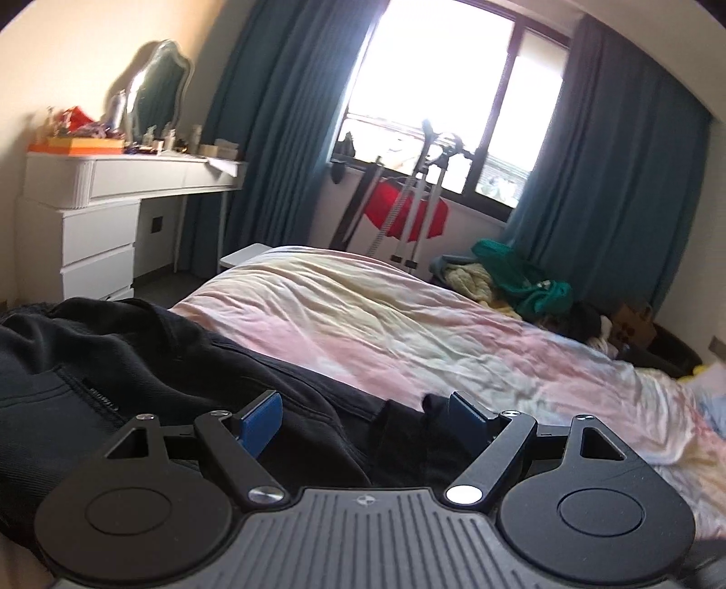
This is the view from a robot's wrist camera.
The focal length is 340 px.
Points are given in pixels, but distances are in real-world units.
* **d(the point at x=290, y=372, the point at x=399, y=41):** 2.23 m
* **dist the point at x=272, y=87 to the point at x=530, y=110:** 1.56 m
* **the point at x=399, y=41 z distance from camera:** 1.60 m
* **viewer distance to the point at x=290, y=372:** 0.28 m
